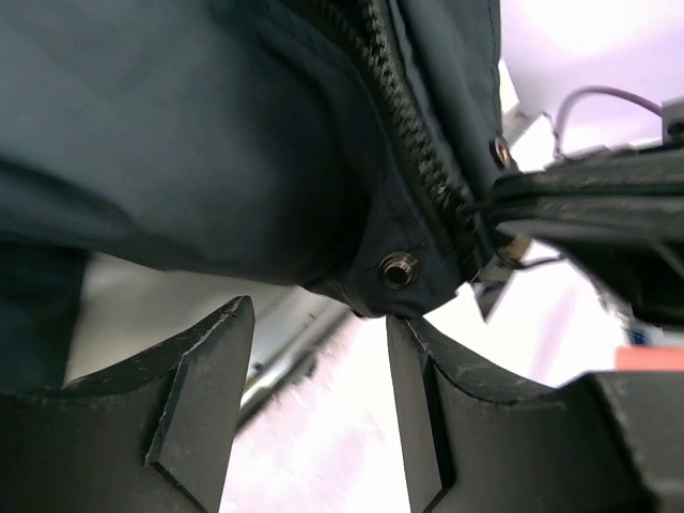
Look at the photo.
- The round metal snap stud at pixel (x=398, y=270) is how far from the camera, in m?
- 0.113 m
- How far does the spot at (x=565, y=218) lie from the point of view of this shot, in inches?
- 3.7 in
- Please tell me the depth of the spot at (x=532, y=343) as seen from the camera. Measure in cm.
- 49.8 cm
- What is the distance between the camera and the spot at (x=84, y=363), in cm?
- 19.0 cm
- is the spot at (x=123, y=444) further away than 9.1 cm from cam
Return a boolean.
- false
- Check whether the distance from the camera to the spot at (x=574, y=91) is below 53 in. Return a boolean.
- true
